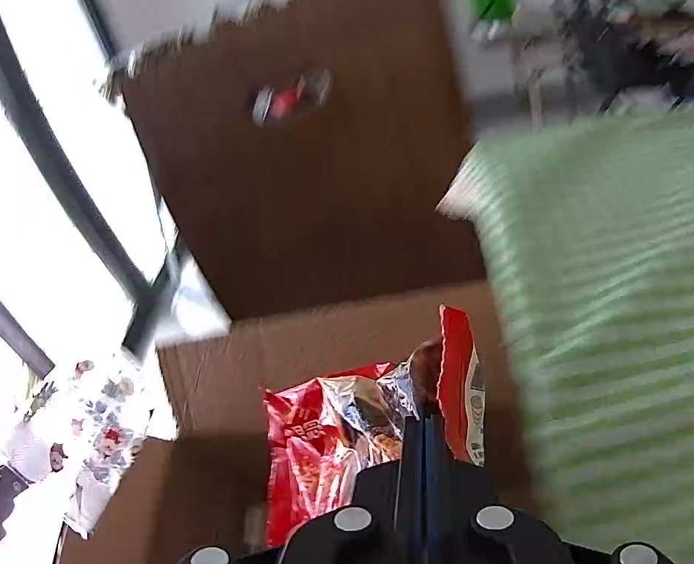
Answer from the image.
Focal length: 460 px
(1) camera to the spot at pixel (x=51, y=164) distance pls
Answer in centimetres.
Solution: approx. 141.3 centimetres
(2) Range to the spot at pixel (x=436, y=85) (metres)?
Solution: approx. 0.442 metres
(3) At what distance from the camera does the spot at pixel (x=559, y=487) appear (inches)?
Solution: approx. 6.2 inches
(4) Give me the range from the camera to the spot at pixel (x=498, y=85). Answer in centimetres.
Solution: approx. 211.9 centimetres
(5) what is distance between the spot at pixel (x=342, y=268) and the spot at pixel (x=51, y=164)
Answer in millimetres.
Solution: approx. 1460 millimetres
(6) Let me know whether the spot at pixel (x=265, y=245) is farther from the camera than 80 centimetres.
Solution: no
